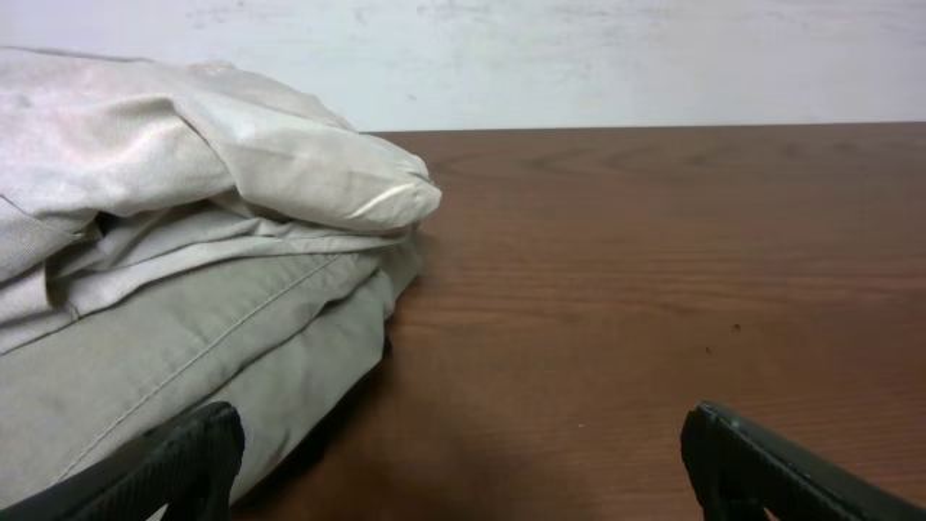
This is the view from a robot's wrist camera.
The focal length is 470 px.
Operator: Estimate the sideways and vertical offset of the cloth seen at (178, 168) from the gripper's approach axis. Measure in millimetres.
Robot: Shift 104 mm to the left and 28 mm up.
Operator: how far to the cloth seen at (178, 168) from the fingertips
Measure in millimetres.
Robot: About 144 mm straight-line.
